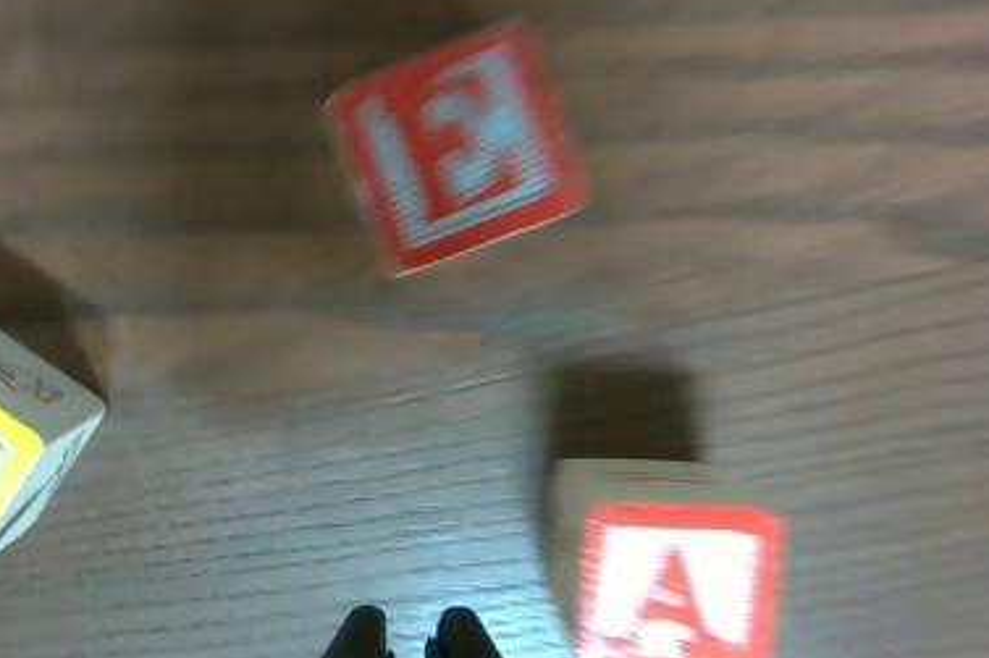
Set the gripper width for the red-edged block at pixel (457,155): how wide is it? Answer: about 32 mm
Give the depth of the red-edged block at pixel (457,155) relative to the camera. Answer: about 126 mm
